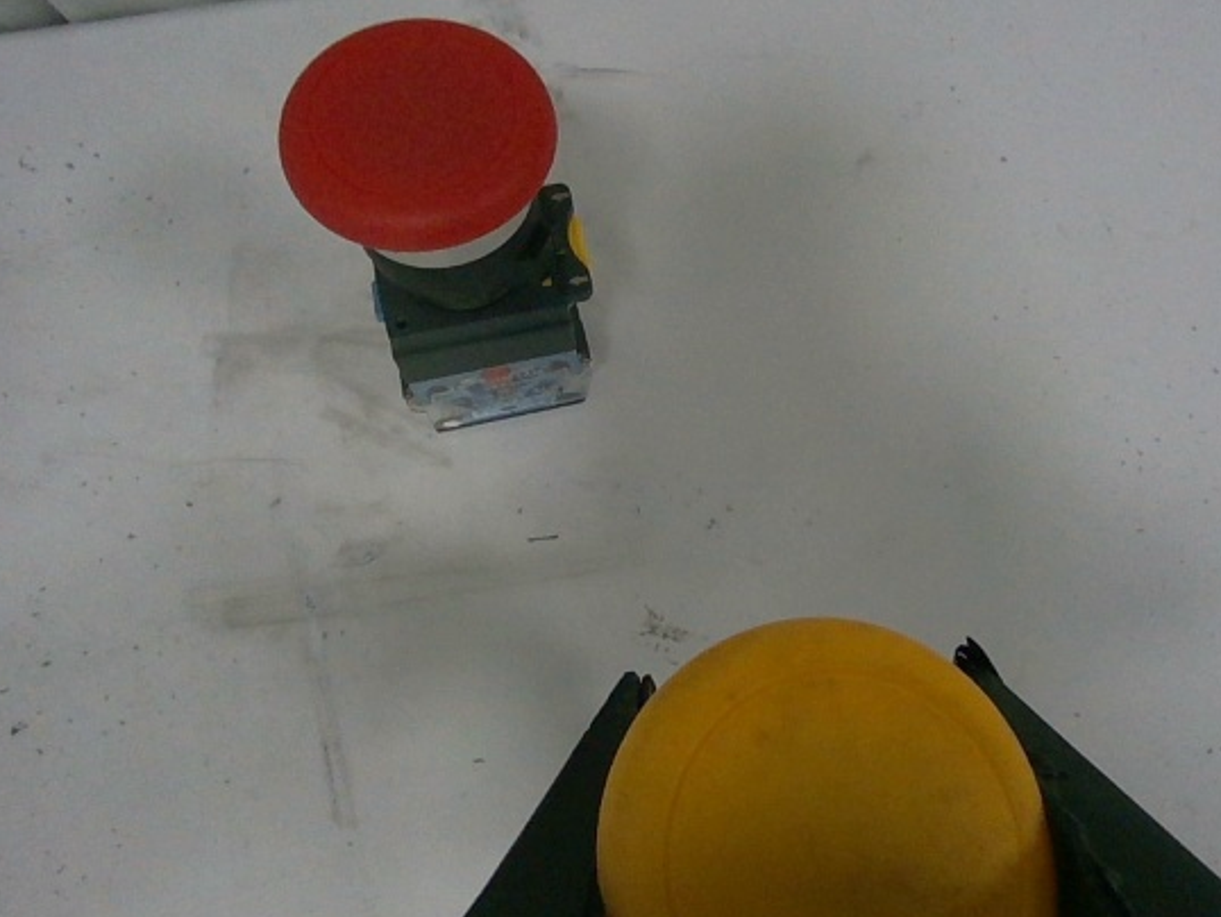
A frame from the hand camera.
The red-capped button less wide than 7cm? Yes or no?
Yes

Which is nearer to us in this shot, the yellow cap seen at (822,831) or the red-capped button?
The yellow cap

